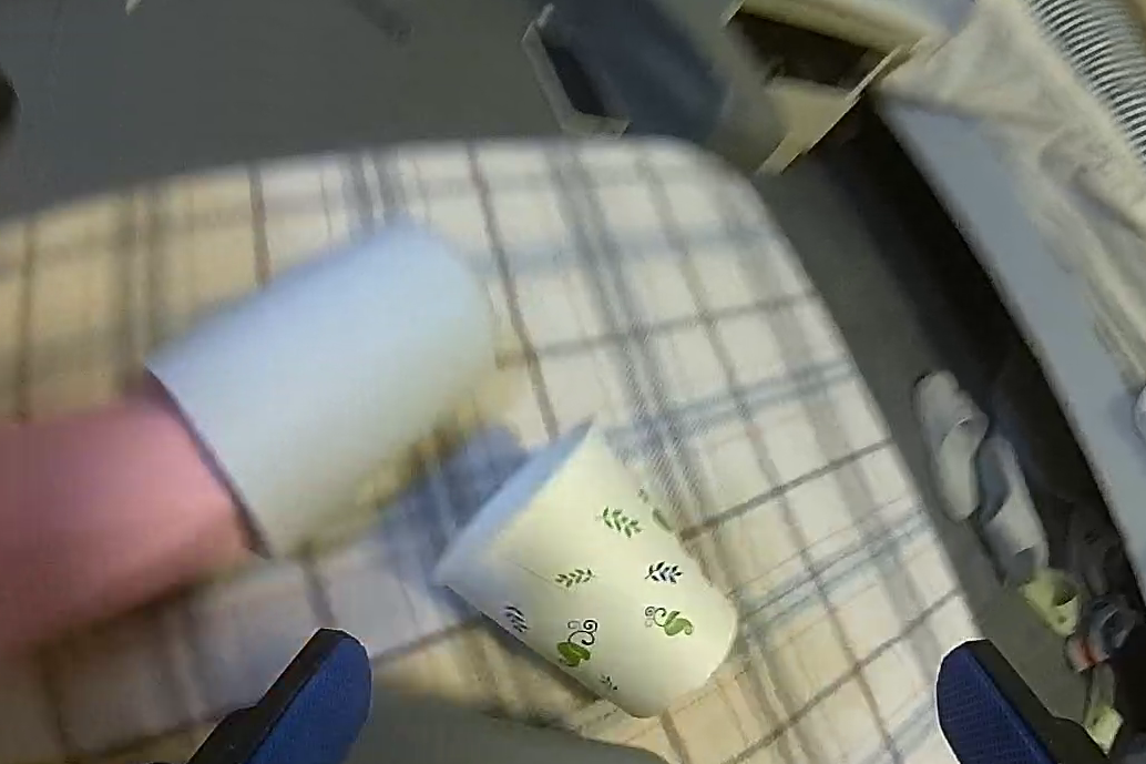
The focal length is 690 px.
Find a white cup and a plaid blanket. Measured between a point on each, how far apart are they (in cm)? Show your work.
White cup: pixel (568, 559), depth ≈ 18.9 cm
Plaid blanket: pixel (654, 304), depth ≈ 32.7 cm
Gap in the image plane ≈ 10.2 cm
Depth gap = 32.7 - 18.9 = 13.8 cm
Distance = sqrt(gap in the image plane^2 + depth gap^2) = sqrt(10.2^2 + 13.8^2) = 17.2 cm
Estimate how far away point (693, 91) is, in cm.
60.8
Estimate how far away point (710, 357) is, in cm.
33.1
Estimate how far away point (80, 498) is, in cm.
12.9
